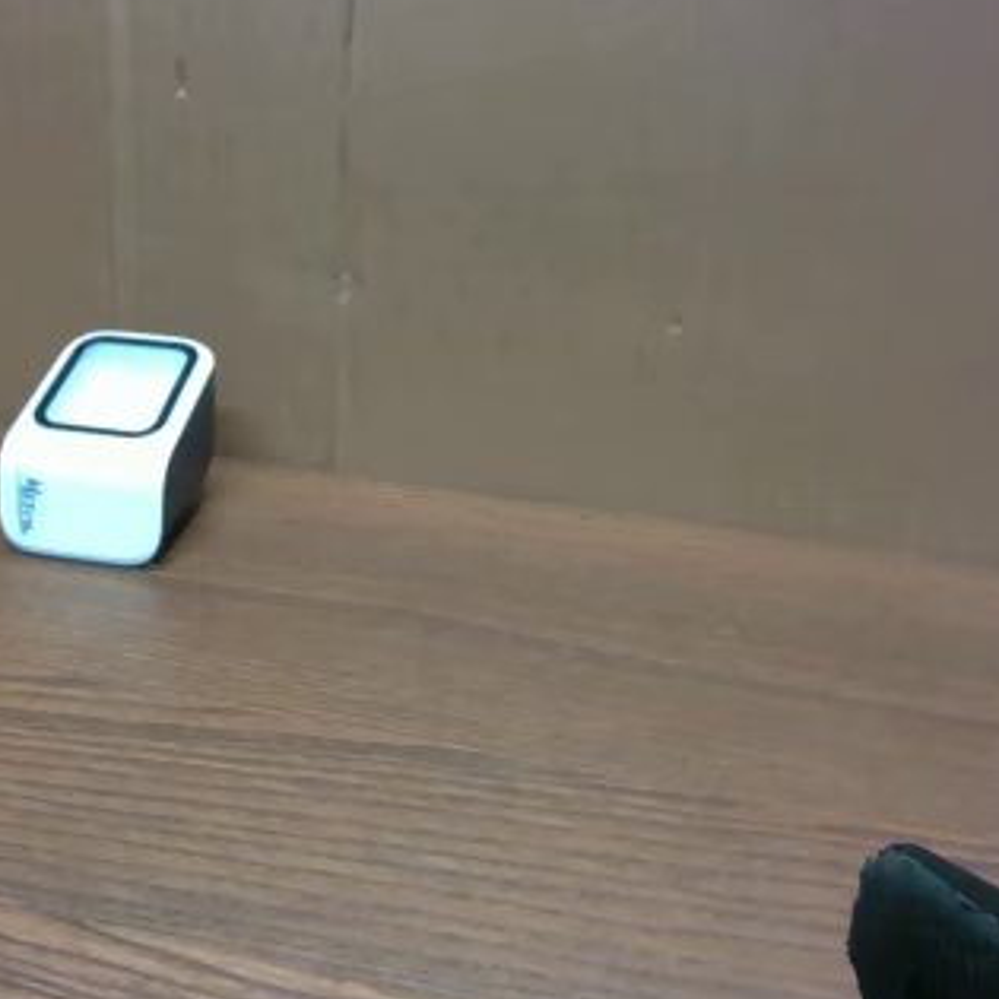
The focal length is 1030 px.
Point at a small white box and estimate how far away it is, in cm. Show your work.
Pixel: (106, 451)
Endpoints: (6, 433), (211, 459)
Size in the image = sqrt((211 - 6)^2 + (459 - 433)^2) = 207 px
Actual size ≈ 11.0 cm
Depth = focal length * actual size / size in the image = 1030 * 11.0 / 207 = 54.7 cm
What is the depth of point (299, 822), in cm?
37.0
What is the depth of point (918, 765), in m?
0.415
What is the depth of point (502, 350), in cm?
60.9
